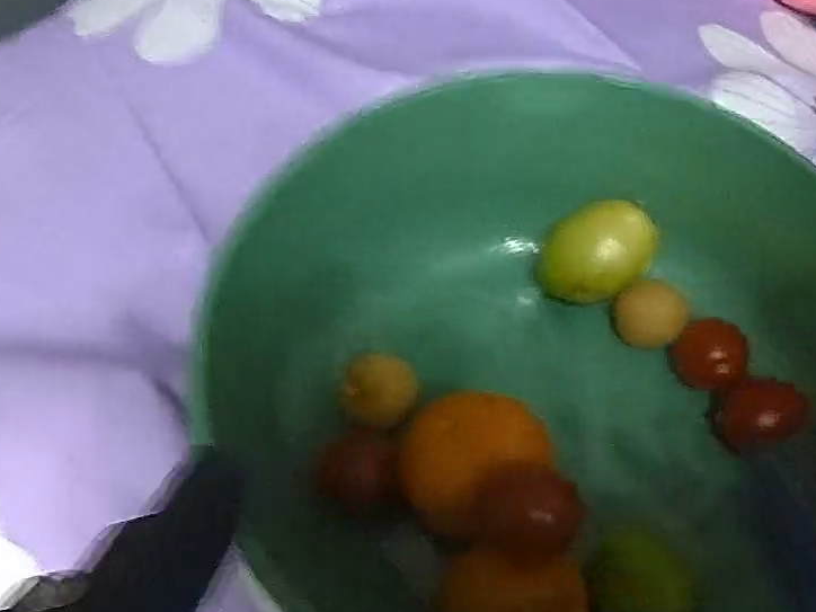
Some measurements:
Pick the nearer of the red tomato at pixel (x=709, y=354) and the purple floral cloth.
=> the red tomato
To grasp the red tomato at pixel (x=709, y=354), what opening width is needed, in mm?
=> 27 mm
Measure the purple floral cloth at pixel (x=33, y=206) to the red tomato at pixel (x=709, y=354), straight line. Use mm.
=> 304 mm
